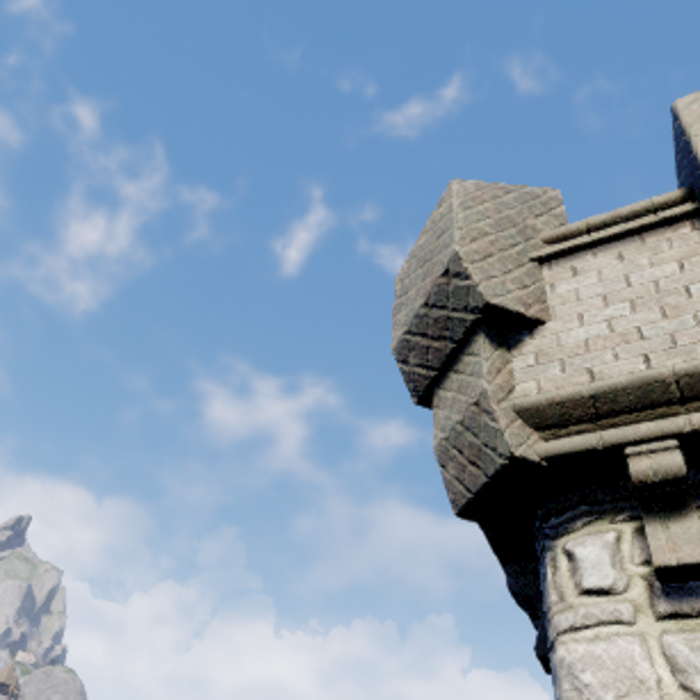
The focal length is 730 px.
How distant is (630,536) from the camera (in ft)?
17.3

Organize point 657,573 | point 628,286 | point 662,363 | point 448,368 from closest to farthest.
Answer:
point 657,573, point 662,363, point 628,286, point 448,368

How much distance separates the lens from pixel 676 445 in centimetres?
521

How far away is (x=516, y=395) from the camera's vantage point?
5.90 metres

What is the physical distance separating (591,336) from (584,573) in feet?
6.04

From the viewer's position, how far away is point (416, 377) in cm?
706

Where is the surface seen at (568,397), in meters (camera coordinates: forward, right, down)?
(5.64, 1.53, 0.38)

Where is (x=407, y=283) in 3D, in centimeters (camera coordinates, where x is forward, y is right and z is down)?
(774, 51, -64)

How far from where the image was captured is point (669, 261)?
20.7 feet

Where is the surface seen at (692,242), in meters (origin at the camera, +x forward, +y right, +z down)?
(6.35, 2.61, -0.80)

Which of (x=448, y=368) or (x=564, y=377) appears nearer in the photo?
(x=564, y=377)

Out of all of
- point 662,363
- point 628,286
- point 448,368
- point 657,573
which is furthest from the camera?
point 448,368

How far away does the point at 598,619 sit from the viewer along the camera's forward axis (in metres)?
4.93

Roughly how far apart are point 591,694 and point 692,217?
389 cm

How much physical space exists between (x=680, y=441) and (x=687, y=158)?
2.72 m

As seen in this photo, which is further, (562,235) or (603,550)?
(562,235)

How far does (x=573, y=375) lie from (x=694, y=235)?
1592mm

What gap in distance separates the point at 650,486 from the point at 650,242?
2.29 meters

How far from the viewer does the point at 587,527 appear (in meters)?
5.43

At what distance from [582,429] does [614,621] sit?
1.35m

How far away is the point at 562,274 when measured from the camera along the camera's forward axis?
6.70m

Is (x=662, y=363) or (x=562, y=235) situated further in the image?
(x=562, y=235)

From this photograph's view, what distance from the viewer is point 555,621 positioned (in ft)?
16.9
